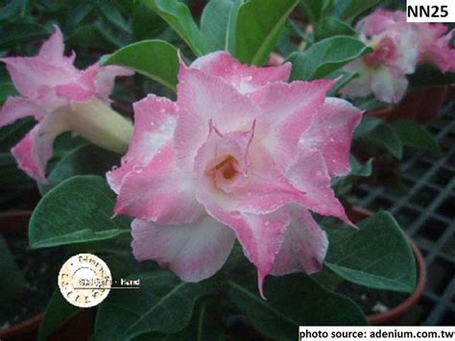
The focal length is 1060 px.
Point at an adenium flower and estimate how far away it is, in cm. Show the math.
Position in the image: (235, 169)
Endpoints: (116, 213), (358, 111)
Size in the image = √((358 − 116)² + (213 − 111)²) = 263 px
Physical size ≈ 7.6 cm
Depth = focal length × physical size ÷ size in the image = 1060 × 7.6 ÷ 263 = 30.6 cm
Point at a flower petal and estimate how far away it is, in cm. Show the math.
Position in the image: (206, 109)
Endpoints: (177, 155), (227, 84)
Size in the image = √((227 − 177)² + (155 − 84)²) = 87 px
Physical size ≈ 2.5 cm
Depth = focal length × physical size ÷ size in the image = 1060 × 2.5 ÷ 87 = 30.5 cm
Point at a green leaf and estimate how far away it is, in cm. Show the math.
Position in the image: (76, 214)
Endpoints: (29, 227), (113, 204)
Size in the image = √((113 − 29)² + (227 − 204)²) = 87 px
Physical size ≈ 2.8 cm
Depth = focal length × physical size ÷ size in the image = 1060 × 2.8 ÷ 87 = 34.1 cm
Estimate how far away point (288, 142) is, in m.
0.305
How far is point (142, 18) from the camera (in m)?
0.414
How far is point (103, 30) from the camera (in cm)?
44.0
